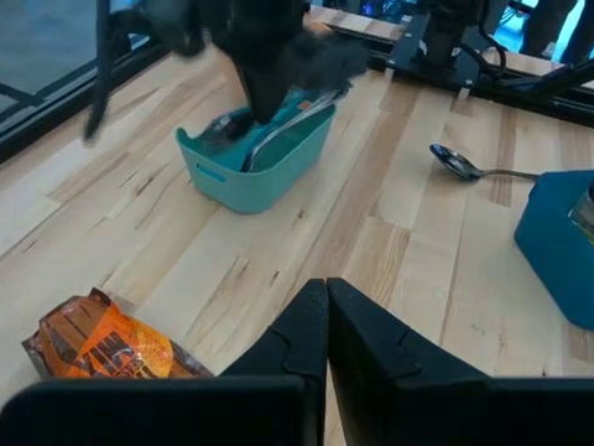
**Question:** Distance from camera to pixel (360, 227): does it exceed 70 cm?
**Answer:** no

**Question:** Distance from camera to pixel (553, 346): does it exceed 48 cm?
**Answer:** no

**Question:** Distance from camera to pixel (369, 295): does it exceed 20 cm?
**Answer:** yes

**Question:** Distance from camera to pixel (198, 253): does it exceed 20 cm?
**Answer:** yes

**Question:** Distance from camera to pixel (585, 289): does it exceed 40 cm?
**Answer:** no

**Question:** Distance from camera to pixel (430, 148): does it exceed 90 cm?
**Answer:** no

